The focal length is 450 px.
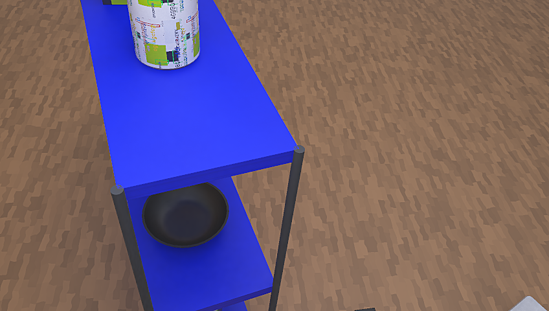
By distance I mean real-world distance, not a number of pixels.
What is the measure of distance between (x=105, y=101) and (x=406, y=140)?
89.4 cm

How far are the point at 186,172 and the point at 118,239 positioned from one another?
59.7 centimetres

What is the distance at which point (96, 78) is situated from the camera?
0.441 metres

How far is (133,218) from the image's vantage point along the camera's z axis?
2.041ft

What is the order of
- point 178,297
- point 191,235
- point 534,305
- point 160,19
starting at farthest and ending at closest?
point 534,305
point 191,235
point 178,297
point 160,19

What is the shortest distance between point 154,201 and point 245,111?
26.1cm

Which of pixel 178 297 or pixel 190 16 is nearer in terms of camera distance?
pixel 190 16

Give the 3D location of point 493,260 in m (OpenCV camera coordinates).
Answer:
(0.450, 0.215, 0.930)

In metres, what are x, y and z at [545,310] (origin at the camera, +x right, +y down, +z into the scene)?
(0.506, 0.290, 0.847)

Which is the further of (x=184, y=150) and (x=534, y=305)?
(x=534, y=305)

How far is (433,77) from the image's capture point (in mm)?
1369

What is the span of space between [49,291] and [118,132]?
55.9cm

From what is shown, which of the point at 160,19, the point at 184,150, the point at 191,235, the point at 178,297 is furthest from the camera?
the point at 191,235

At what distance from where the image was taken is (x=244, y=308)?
2.621ft

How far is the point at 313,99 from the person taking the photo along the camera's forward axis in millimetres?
1249

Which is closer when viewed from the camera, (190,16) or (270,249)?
(190,16)

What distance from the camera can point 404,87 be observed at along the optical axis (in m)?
1.323

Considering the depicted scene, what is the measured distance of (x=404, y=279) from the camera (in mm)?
882

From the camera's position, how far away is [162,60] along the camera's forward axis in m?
0.445

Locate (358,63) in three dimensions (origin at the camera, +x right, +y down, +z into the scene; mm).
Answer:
(257, -281, 1388)

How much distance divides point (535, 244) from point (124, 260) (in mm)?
849

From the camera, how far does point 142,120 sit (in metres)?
0.404

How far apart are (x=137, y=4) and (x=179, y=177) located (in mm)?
166
